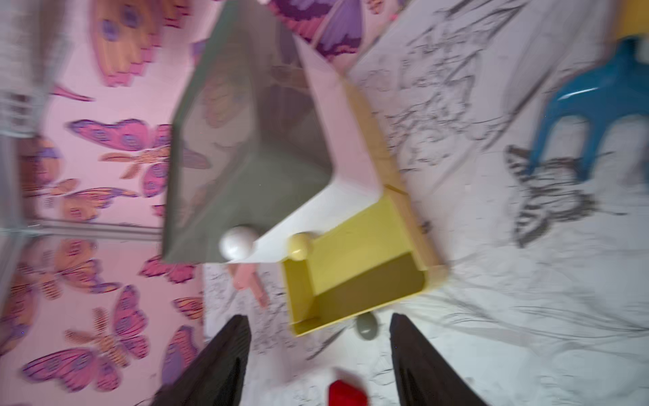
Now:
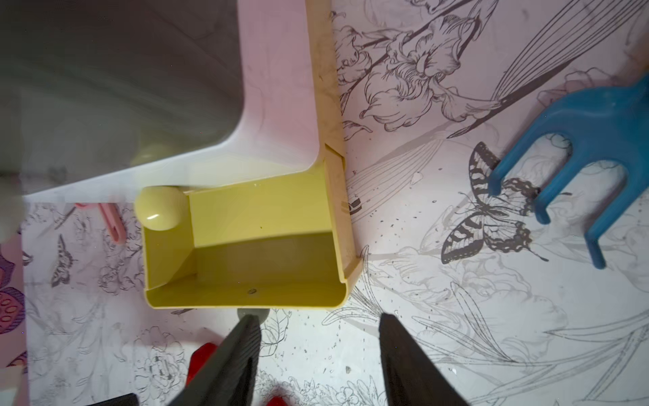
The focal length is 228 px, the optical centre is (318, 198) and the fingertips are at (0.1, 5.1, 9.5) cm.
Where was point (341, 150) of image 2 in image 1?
[402, 188]
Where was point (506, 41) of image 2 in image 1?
[496, 79]
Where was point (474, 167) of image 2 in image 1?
[511, 164]
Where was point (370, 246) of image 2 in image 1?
[450, 254]
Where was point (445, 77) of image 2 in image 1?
[461, 116]
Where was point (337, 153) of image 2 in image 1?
[400, 192]
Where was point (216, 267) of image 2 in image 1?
[332, 307]
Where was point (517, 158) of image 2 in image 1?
[544, 144]
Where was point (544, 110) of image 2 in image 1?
[547, 104]
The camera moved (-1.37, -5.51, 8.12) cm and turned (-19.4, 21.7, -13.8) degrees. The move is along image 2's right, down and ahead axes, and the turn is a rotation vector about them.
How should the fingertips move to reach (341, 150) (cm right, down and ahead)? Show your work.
Same point in image 1: (402, 188)
Lens distortion: small, but non-square pixels can throw off triangulation
Depth by eye ~ 20.2 cm
Right of the camera ~ 2.0 cm
Down from the camera ~ -4.0 cm
From the fingertips = (right, down, depth) - fingertips = (2.0, -4.0, 20.2) - (0.1, 5.1, 9.5) = (1.9, -9.1, 10.7) cm
Between the fingers? no
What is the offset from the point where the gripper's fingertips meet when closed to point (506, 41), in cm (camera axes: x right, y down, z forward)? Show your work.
Same point in image 1: (496, 79)
Lens distortion: small
With the camera's turn undone = (496, 79) rotated by (19.4, -21.7, 13.8) degrees = (435, 42)
Disparity in x = 435 - 506 = -71 px
Pixels from centre = 435 - 318 = 117 px
Depth = (focal length * move right - pixels from centre * move ahead) / disparity = (228 * (-1.37) - 117 * 8.12) / (-71) = (-312.36 - 950.04) / (-71) = -1262.4 / (-71) = 17.8 cm
Right of the camera ~ 14.7 cm
Down from the camera ~ -11.5 cm
From the fingertips = (right, down, depth) - fingertips = (14.7, -11.5, 17.8) - (0.1, 5.1, 9.5) = (14.6, -16.6, 8.3) cm
Between the fingers? no
